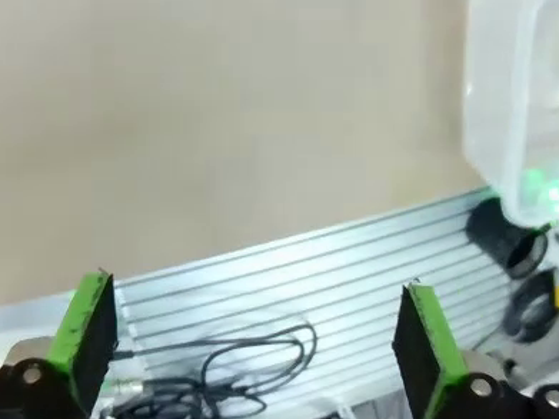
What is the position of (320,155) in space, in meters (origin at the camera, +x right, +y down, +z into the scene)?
(0.035, -0.045, 0.428)

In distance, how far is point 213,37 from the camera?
354mm

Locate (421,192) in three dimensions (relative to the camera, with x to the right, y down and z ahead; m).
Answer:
(0.135, -0.015, 0.482)

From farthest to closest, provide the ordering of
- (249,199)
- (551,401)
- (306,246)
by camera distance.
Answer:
(306,246)
(249,199)
(551,401)

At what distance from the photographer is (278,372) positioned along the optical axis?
757mm

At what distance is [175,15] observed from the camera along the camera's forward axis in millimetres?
338

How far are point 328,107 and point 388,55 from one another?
0.066 meters

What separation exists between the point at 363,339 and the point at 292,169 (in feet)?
1.452

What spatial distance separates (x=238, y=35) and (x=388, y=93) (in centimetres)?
13.8

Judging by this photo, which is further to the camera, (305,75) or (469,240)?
(469,240)

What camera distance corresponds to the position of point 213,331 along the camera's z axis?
0.677 metres

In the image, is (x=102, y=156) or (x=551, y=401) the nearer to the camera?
(x=551, y=401)

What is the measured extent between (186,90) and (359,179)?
0.173 metres

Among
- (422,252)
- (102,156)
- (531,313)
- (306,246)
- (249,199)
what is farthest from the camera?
(531,313)

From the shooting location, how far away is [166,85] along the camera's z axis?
36.0 centimetres

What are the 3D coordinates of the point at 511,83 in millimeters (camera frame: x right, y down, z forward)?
(171, -88, 346)

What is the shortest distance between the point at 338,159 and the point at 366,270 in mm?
309

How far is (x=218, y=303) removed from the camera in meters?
0.657

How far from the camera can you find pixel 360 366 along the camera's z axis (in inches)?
32.02

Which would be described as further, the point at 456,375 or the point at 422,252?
the point at 422,252

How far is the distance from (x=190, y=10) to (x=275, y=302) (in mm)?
437

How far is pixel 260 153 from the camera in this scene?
0.410 m

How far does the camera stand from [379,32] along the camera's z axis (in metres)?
0.389
